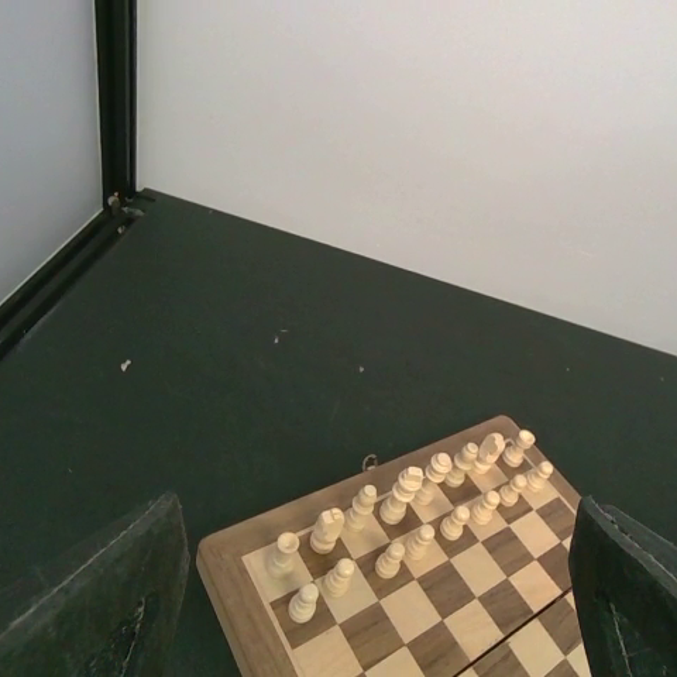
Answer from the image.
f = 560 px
Operator: I need the offset from my fingertips to the board at (x=436, y=619) along my own left/right, up/down and forward/back axes.
Robot: Right by 0.035 meters / down by 0.234 meters / forward by 0.164 meters
